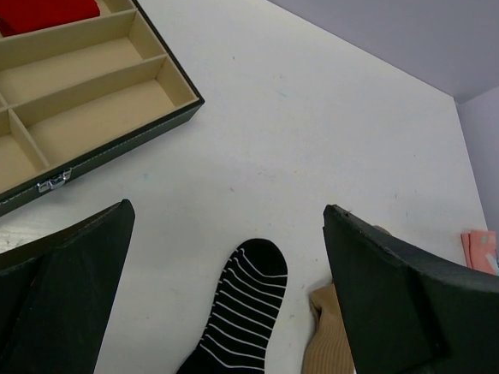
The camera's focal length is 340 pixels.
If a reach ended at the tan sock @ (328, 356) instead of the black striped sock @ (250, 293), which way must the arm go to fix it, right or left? Left.
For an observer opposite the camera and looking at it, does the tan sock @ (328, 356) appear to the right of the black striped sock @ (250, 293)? No.
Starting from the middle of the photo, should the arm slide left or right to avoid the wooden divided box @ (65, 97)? Right.
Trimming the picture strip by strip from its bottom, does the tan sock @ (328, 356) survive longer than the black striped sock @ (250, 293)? No.
